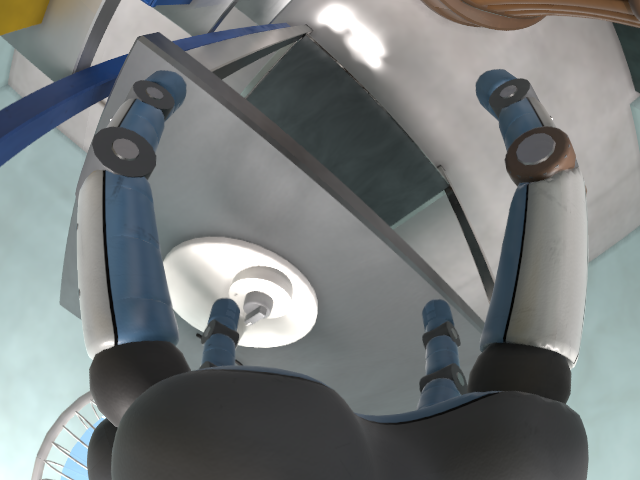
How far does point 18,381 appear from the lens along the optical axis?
729 mm

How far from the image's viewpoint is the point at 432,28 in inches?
40.32

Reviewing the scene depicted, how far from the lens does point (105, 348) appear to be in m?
0.048

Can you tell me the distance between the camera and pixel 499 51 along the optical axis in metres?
1.032

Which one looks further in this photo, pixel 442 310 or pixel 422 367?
pixel 422 367

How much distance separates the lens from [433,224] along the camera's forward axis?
1689mm

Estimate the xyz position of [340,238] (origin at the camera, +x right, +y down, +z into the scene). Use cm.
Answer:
(2.0, -0.1, 30.8)

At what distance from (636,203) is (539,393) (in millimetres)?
2609

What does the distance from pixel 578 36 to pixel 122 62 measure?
175.3 cm

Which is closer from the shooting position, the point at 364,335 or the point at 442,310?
the point at 442,310

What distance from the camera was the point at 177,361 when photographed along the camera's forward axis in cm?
5.5

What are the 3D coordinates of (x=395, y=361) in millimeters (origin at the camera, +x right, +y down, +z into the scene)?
(123, 198, 469)

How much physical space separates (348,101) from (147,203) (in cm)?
115.9

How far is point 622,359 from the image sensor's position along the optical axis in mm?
1199

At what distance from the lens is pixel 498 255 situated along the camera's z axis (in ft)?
5.900

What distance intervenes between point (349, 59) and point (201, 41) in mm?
921

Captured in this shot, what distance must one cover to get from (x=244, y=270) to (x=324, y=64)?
971 mm

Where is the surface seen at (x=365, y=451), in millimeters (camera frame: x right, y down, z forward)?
(5, 25, 31)

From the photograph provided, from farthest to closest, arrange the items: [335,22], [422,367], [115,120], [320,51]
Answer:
[335,22]
[320,51]
[422,367]
[115,120]

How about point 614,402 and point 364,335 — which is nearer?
point 364,335

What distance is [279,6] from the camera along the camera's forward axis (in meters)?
0.799

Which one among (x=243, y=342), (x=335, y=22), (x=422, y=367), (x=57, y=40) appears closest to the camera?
(x=57, y=40)

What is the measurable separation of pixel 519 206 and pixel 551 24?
1616mm
